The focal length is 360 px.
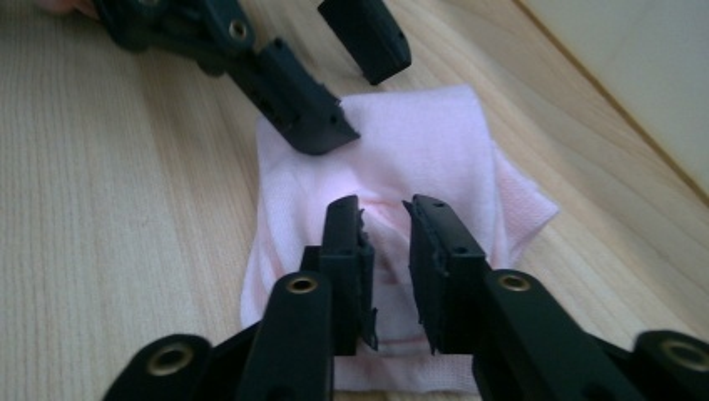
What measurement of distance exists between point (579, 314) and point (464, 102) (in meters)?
0.077

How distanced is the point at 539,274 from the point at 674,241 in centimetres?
5.5

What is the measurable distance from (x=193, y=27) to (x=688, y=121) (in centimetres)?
17.1

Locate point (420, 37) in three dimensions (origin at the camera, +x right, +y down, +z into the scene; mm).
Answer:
(33, -81, 181)

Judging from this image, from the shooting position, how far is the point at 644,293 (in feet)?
0.394

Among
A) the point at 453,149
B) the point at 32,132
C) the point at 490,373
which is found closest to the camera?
the point at 490,373

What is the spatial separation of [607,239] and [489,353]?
0.316ft

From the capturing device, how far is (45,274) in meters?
0.116

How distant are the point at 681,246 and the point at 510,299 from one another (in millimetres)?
117

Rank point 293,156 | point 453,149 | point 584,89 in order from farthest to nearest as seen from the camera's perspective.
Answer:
point 584,89, point 293,156, point 453,149

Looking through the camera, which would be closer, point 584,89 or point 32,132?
point 32,132

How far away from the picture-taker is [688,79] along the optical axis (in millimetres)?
128

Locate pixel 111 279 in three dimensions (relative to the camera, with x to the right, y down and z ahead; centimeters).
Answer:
(-7.8, 2.6, 11.6)

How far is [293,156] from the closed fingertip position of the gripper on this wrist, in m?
0.038

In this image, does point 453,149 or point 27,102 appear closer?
point 453,149

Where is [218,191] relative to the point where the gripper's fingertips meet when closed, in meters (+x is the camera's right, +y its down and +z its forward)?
(-0.058, -0.010, 0.021)

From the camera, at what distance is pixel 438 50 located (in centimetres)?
17.6

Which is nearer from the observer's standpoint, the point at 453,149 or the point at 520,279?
the point at 520,279

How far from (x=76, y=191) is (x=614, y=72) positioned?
0.220 metres

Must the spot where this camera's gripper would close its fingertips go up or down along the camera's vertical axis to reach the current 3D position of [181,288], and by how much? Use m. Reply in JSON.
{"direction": "down", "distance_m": 0.021}

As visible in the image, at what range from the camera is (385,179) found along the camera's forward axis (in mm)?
107

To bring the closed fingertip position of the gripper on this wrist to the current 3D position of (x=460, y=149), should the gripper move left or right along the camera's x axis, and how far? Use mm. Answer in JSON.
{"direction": "right", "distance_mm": 21}

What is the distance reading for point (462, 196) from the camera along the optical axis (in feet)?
0.320

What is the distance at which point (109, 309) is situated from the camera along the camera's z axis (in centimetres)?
11.1

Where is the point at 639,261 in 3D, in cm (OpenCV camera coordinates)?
(9.9, 2.1, 12.5)

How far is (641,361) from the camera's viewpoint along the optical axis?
0.168 feet

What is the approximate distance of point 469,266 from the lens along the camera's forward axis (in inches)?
2.49
